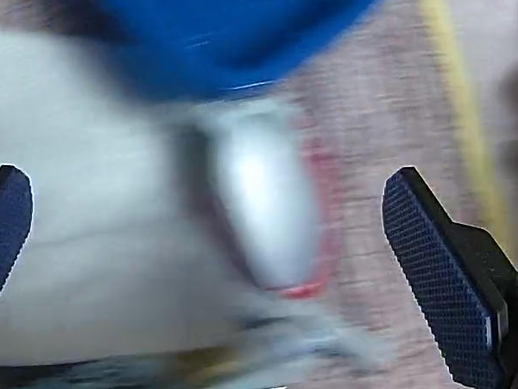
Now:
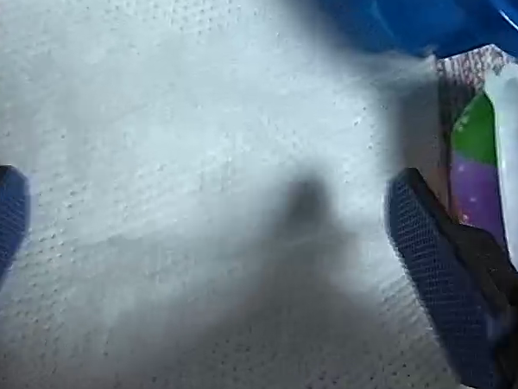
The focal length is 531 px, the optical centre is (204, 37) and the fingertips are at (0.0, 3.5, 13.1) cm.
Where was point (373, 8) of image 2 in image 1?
[163, 68]
